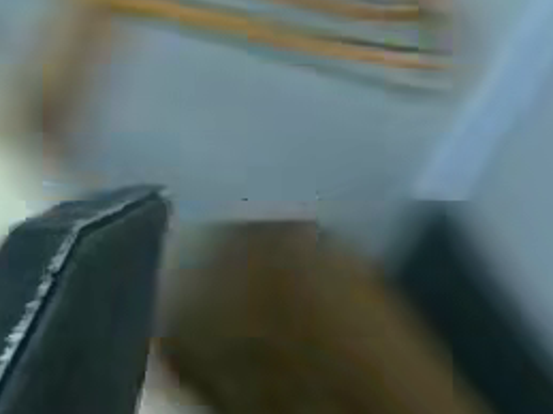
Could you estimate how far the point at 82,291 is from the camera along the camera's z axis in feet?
0.25

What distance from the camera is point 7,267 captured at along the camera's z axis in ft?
0.25

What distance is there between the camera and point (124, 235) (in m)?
0.09

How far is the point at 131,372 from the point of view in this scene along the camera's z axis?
0.09 metres

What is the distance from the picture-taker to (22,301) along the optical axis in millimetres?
71

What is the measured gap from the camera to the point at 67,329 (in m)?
0.07

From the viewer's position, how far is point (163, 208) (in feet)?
0.35

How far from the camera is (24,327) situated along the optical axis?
0.225ft
